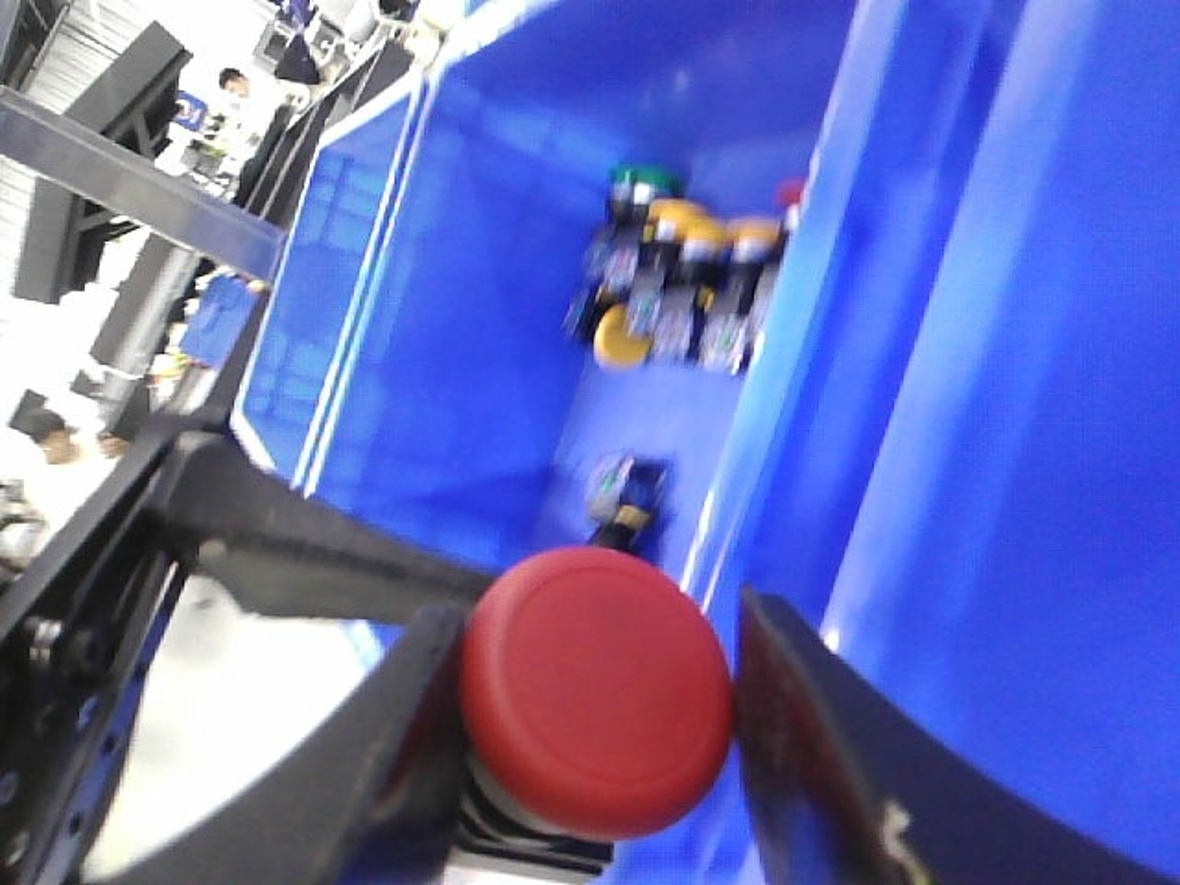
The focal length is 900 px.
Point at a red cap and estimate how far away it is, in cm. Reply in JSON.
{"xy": [596, 677], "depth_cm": 10.8}
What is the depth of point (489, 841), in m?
0.114
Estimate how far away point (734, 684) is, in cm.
11.2
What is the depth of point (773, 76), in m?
0.453
